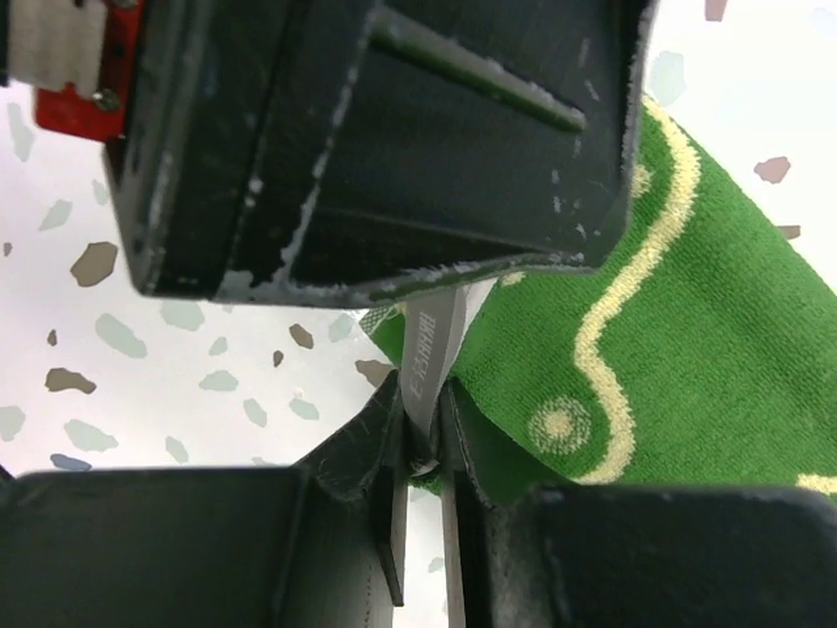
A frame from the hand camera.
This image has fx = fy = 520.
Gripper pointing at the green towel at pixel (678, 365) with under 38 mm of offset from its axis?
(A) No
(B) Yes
(A) No
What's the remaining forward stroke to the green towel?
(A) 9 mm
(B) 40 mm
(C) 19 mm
(A) 9 mm
